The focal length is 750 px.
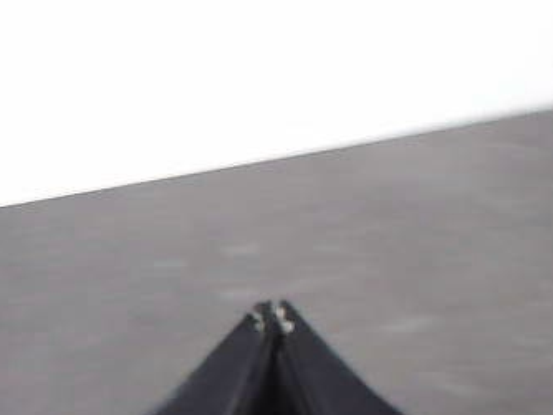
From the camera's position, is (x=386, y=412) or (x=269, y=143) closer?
(x=386, y=412)

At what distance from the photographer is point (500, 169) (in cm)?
78.4

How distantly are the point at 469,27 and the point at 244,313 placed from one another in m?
0.48

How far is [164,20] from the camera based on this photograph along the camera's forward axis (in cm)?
78.4

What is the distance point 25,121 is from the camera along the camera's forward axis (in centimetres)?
79.3

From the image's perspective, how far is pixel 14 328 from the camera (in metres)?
0.61

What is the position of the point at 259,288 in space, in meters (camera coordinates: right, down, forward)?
(-0.015, 0.068, 0.629)

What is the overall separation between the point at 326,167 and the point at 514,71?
278 mm

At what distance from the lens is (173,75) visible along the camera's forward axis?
81.5cm

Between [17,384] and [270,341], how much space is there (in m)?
0.49

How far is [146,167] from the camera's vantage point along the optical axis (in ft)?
2.81

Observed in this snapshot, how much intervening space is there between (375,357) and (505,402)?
3.66 inches

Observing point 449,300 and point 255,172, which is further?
point 255,172

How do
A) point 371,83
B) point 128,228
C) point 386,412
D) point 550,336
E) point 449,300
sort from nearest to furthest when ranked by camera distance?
point 386,412
point 550,336
point 449,300
point 128,228
point 371,83

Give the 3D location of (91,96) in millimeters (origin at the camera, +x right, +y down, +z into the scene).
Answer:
(-198, -119, 800)

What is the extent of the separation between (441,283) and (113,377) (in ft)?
0.87

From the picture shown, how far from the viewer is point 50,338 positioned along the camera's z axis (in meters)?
0.60

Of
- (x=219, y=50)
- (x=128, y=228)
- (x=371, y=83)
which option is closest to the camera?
(x=128, y=228)

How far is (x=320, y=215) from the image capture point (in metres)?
0.74

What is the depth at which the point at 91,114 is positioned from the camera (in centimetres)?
80.9

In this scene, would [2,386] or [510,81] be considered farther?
[510,81]

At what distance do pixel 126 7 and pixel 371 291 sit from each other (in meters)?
0.39

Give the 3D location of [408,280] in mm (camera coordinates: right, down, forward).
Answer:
(108, 59, 618)
